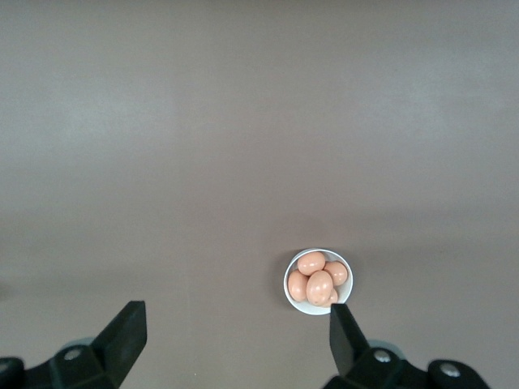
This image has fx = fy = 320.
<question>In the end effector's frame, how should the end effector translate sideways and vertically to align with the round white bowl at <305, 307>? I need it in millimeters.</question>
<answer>right 90 millimeters; down 176 millimeters</answer>
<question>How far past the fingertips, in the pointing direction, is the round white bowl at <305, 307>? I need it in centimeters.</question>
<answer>35.7 centimeters</answer>
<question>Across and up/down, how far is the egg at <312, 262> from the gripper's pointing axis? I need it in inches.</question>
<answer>right 3.9 inches; down 3.7 inches</answer>
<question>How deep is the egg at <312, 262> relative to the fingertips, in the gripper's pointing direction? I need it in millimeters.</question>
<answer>354 millimeters</answer>
